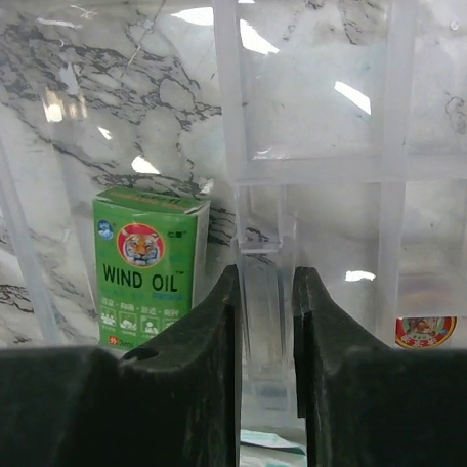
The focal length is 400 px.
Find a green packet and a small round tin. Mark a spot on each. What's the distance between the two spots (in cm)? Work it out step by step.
Green packet: at (151, 236), depth: about 12.5 cm
Small round tin: at (417, 333), depth: about 15.2 cm
Difference in the image plane: about 9.8 cm
Depth difference = 15.2 - 12.5 = 2.7 cm
Straight-line distance = sqrt(difference in the image plane^2 + depth difference^2) = sqrt(9.8^2 + 2.7^2) = 10.2 cm
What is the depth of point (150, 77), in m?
0.13
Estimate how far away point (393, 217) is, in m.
0.14
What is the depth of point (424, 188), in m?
0.14
